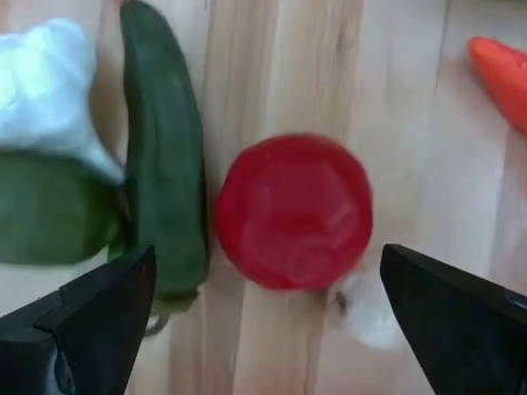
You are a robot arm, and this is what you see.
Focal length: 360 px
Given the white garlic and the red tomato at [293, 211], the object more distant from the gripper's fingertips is the white garlic.
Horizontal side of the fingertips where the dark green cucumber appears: left
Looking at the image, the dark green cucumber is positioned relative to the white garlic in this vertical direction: down.
